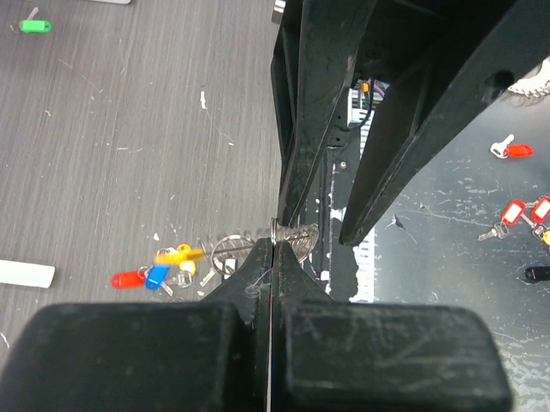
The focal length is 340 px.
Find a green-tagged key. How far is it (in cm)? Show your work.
Location: (29, 26)
Edges: (20, 26), (51, 26)
Size in pixels = 51 - 20 = 31 px
Real size ≈ 4.8 cm
Depth = focal length × real size / size in pixels = 340 × 4.8 / 31 = 52.6 cm
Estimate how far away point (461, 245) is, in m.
0.519
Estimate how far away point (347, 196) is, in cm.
52.6
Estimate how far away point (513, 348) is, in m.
0.488
